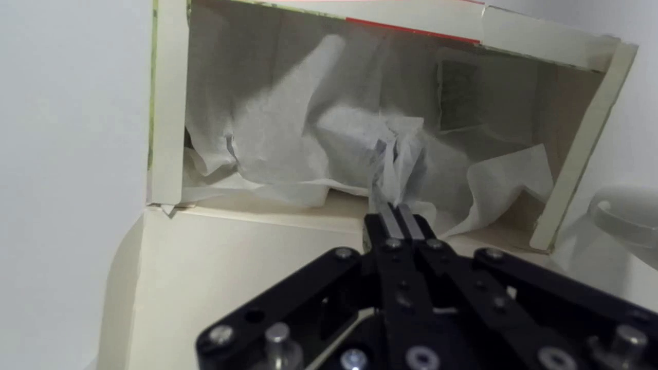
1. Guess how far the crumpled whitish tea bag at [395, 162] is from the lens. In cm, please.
Roughly 17 cm
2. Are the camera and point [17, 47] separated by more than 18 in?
No
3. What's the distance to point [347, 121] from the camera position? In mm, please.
Roughly 229 mm
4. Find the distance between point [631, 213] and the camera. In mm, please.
Roughly 344 mm
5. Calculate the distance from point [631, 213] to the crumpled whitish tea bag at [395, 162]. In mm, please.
Roughly 301 mm
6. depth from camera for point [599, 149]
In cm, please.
Roughly 36 cm
